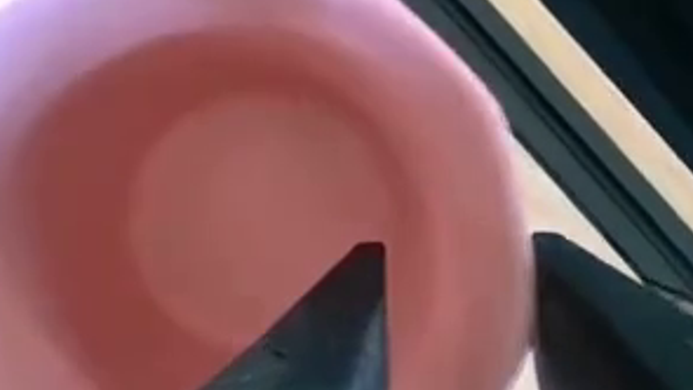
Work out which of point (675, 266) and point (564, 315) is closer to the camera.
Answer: Pretty sure it's point (564, 315).
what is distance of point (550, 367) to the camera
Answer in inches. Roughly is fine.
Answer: Its depth is about 4 inches.
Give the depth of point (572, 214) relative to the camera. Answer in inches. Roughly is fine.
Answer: The depth is 8 inches.
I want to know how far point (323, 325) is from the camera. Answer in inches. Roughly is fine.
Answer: Depth: 3 inches.
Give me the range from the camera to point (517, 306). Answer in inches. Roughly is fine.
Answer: The depth is 4 inches.
